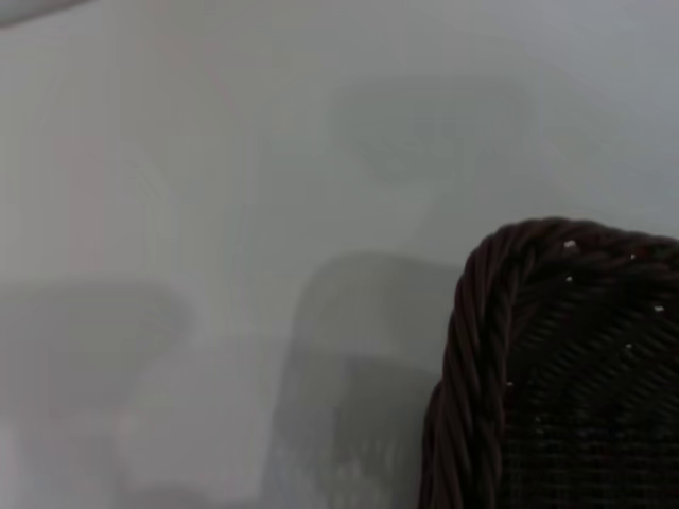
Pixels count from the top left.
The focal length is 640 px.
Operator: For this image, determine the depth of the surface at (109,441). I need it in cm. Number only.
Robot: 23
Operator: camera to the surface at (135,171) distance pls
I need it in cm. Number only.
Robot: 28
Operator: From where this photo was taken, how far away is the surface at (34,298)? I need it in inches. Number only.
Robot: 10
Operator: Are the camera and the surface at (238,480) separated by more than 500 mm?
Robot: No
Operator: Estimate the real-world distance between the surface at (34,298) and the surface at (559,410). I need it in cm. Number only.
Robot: 21
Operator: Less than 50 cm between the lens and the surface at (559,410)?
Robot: Yes
